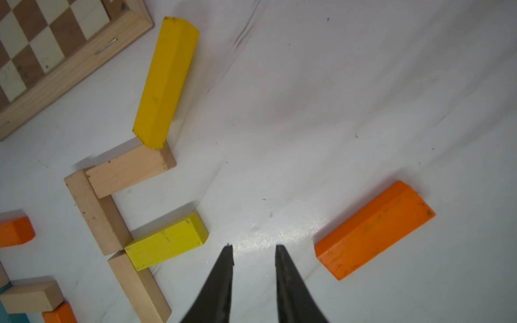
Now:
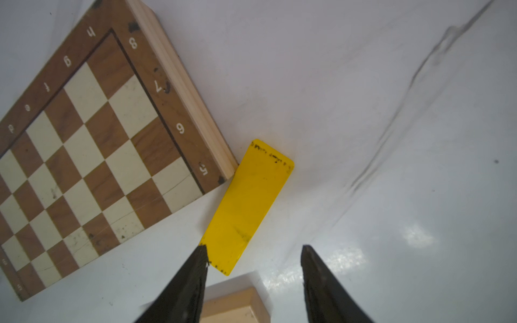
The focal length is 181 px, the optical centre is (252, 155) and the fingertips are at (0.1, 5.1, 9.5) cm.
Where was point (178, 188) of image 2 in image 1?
[91, 15]
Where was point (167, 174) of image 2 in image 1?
[82, 2]
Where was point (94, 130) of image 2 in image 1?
out of view
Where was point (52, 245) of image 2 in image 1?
out of view
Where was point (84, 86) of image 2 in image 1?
out of view
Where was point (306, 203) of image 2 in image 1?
[204, 56]
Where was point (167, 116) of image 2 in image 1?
out of view
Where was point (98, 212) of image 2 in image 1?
[26, 43]
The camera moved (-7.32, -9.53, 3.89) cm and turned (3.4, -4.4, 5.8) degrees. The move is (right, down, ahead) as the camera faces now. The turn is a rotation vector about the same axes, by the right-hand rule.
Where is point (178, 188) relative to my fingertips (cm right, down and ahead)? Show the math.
In image 1: (91, 15)
Lens distortion: small, but non-square pixels can throw off triangulation
Depth ~ 11.0 cm
Right of the camera = (x - centre x) * depth / focal length = (178 - 252) * 11.0 / 181 = -4.5 cm
Down from the camera = (y - centre y) * depth / focal length = (188 - 155) * 11.0 / 181 = 2.0 cm
Offset = (right, down, depth) - fingertips = (-4.5, 2.0, 11.0) - (0.1, 5.1, 9.5) = (-4.6, -3.1, 1.5) cm
Is that point where the fingertips would close? no
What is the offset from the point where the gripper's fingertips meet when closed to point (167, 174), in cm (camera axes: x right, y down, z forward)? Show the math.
In image 1: (82, 2)
Lens distortion: small, but non-square pixels can throw off triangulation
Depth ~ 11.0 cm
Right of the camera = (x - centre x) * depth / focal length = (167 - 252) * 11.0 / 181 = -5.2 cm
Down from the camera = (y - centre y) * depth / focal length = (174 - 155) * 11.0 / 181 = 1.2 cm
Offset = (right, down, depth) - fingertips = (-5.2, 1.2, 11.0) - (0.1, 5.1, 9.5) = (-5.3, -3.9, 1.5) cm
Is that point where the fingertips would close? no
